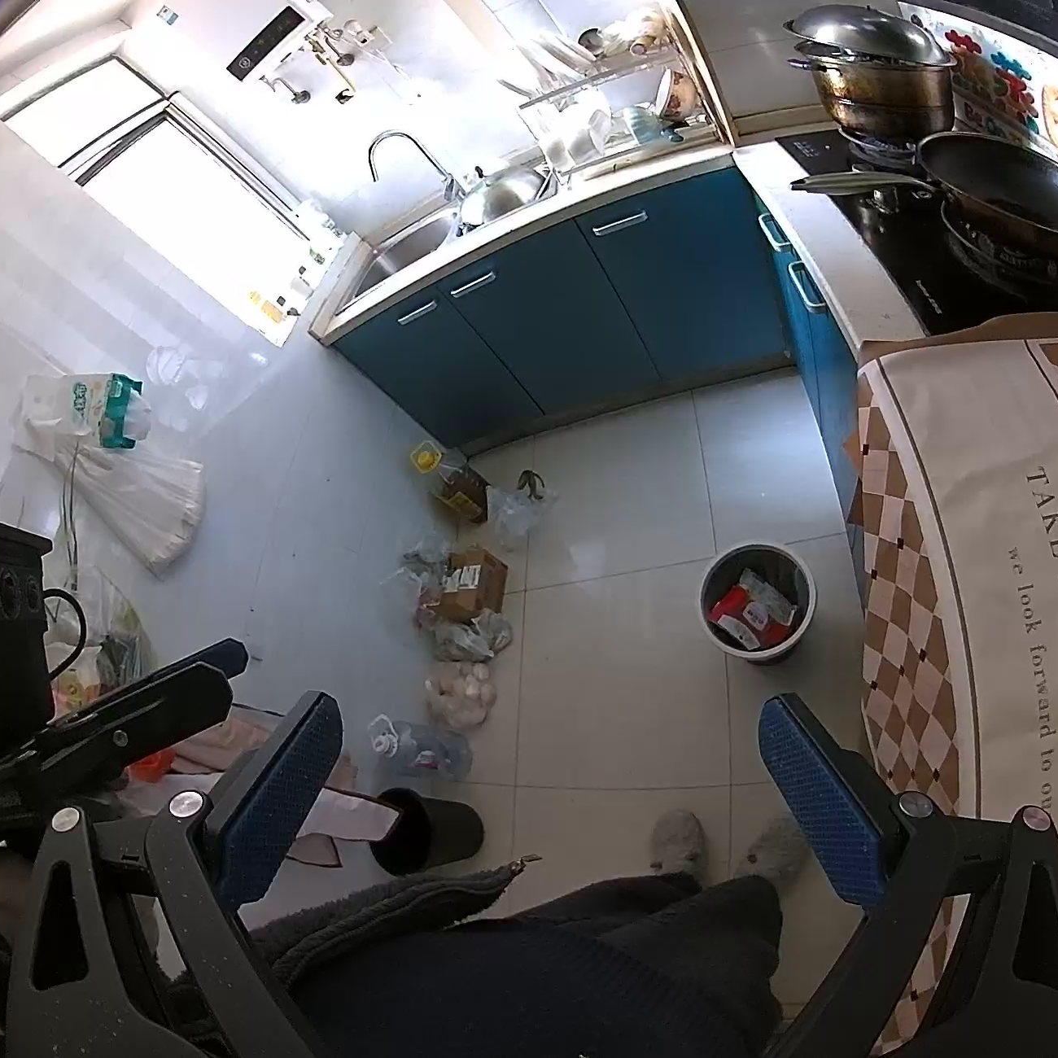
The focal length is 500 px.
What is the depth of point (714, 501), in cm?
134.8
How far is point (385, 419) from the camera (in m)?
1.53
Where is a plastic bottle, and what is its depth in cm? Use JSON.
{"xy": [410, 747], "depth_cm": 113.8}
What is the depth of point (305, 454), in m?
1.23
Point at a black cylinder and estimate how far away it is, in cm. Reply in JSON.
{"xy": [437, 832], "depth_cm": 105.3}
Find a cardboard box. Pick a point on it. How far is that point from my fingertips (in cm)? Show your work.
Where the fingertips would meet: pixel (556, 680), depth ≈ 12.9 cm
Cardboard box: pixel (478, 578), depth ≈ 145.5 cm
Forward = object depth − fingertip depth = 145.5 − 12.9 = 132.6 cm
Right of the fingertips ≈ -22.0 cm
Down from the fingertips ≈ 6.7 cm
Distance = √(forward² + right² + down²) = √(132.6² + (-22.0)² + 6.7²) = 134.6 cm
